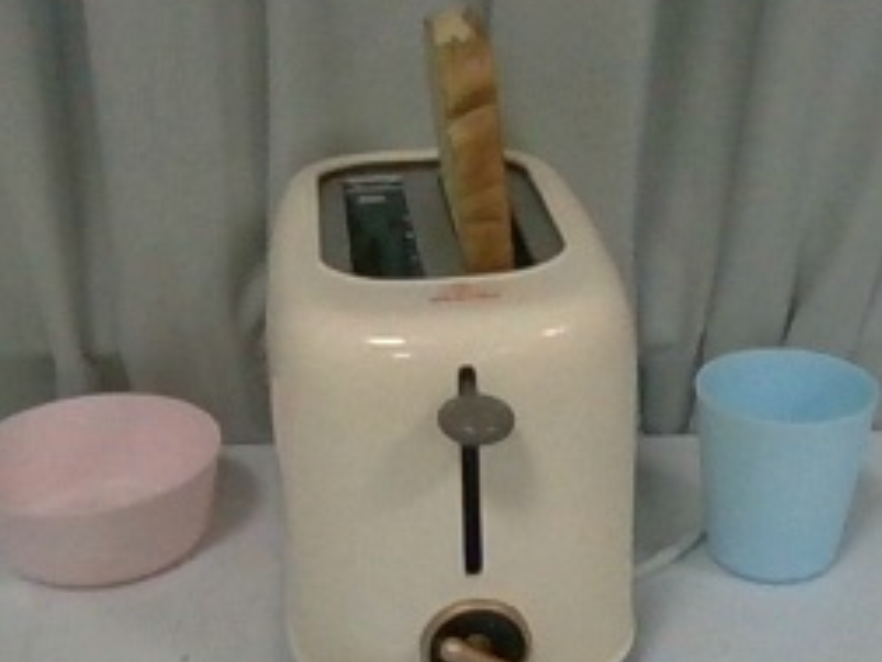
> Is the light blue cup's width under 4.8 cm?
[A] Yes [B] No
B
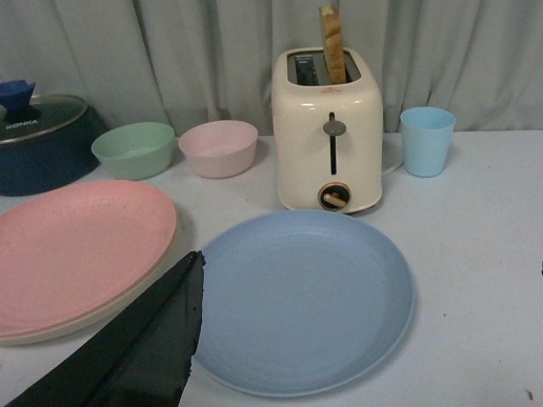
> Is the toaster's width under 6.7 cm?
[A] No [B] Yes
A
